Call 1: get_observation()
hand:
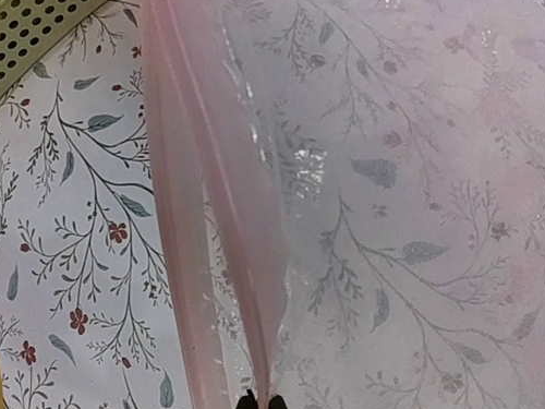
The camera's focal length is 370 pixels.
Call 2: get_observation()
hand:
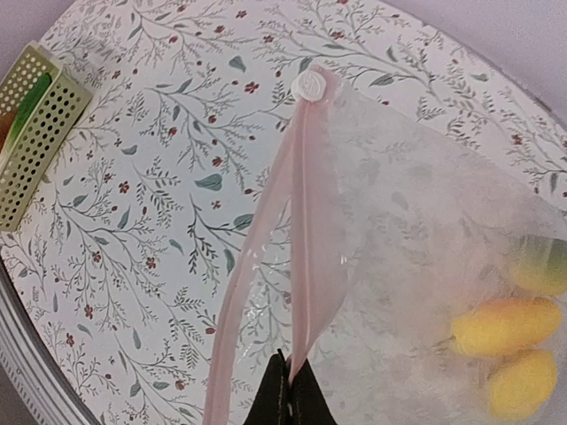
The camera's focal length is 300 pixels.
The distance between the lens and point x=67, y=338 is 31.4 centimetres.
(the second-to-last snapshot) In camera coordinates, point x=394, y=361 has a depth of 21.3 centimetres.
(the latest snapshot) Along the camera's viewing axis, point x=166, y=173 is 33.5 centimetres out.
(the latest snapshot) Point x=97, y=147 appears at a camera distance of 36.3 centimetres.
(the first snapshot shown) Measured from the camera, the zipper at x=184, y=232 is 23.9 centimetres away.
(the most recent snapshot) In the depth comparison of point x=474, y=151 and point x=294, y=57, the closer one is point x=474, y=151.
